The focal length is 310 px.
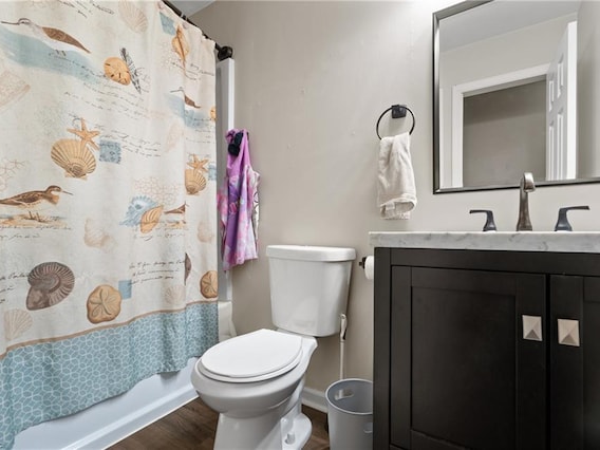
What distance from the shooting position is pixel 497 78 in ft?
3.90

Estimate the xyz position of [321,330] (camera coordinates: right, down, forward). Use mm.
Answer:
(98, 468, 1380)

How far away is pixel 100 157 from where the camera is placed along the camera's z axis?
4.18 ft

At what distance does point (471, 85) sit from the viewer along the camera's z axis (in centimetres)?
123

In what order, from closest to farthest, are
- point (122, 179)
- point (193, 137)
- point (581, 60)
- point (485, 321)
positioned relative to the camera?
point (485, 321), point (581, 60), point (122, 179), point (193, 137)

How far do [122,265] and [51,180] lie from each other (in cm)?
42

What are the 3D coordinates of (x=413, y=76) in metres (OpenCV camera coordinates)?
(0.49, -0.63, 1.32)

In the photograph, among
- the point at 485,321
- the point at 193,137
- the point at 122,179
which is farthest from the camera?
the point at 193,137

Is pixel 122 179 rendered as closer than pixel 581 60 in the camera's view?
No

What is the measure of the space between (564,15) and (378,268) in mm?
1128

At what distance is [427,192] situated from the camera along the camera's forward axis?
129 cm

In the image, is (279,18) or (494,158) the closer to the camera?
(494,158)

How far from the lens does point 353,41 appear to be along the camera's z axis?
1490 mm

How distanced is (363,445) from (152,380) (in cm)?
101

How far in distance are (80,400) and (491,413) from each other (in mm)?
1409

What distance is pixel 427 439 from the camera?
2.78ft

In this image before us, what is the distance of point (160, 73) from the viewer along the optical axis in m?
1.51

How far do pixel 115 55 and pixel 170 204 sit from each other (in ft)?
2.18

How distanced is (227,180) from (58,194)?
824 mm

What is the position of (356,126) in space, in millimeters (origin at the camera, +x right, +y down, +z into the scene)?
(271, -470, 1472)

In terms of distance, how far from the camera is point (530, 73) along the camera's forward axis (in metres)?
1.13

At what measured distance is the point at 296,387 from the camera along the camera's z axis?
1.04 metres
